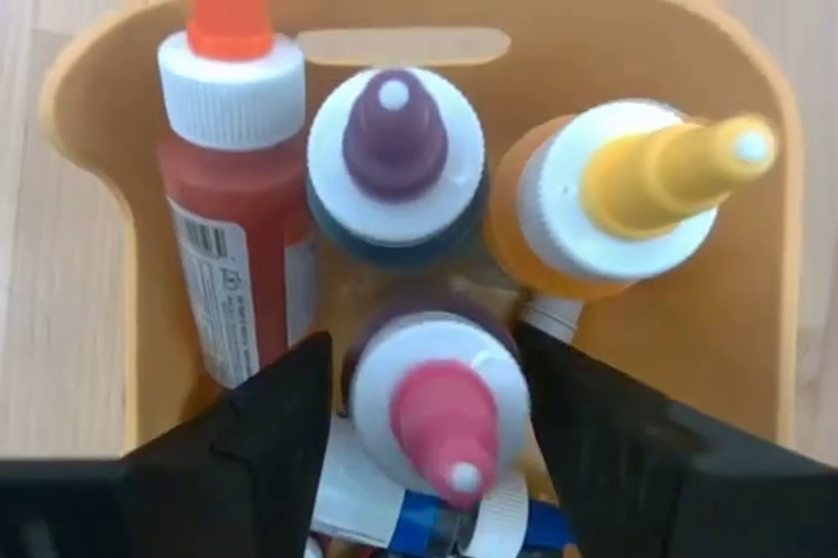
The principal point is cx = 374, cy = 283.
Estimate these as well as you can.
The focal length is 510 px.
What are the components, in mm, of the vector that starts at the fingertips and ends at the pink-tipped bottle? Use camera axes x right, y up, z backward.
=> (-1, 1, 35)
Position of the food coloring bottles w.r.t. the fingertips, camera axes x right, y up, z backward, in mm.
=> (-8, 34, 34)
